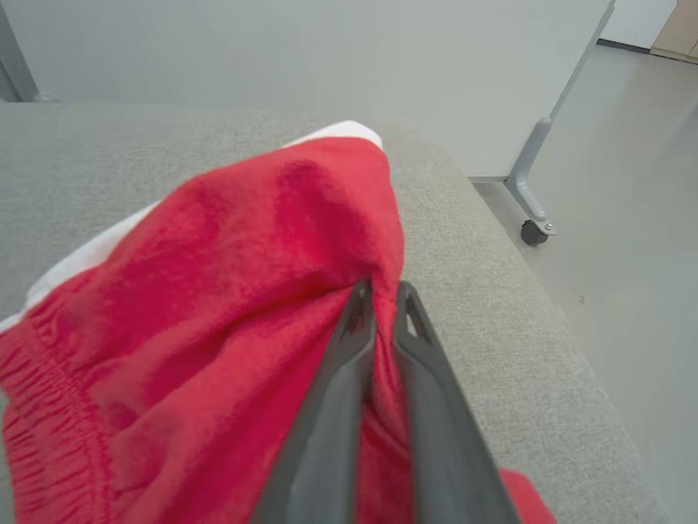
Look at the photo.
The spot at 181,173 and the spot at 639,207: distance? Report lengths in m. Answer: 1.223
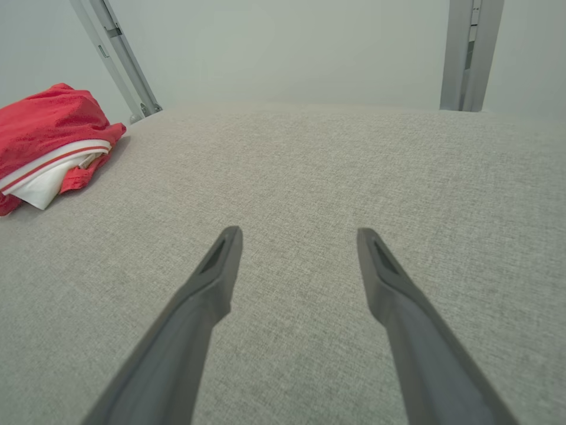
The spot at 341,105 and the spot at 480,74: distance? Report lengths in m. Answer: 0.320
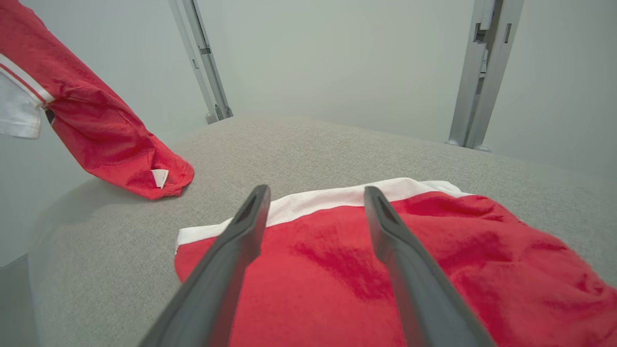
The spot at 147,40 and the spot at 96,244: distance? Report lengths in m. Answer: 0.791
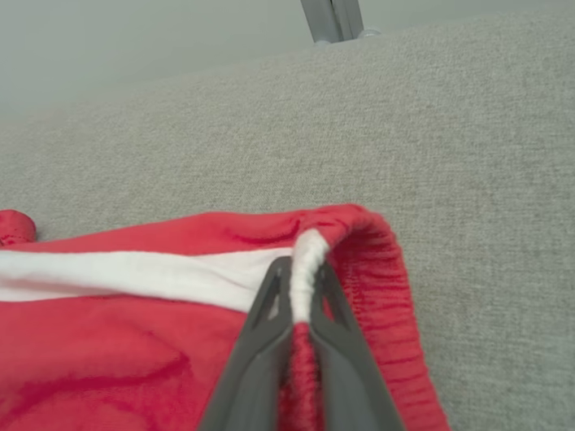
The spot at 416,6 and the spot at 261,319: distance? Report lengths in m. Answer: 0.558
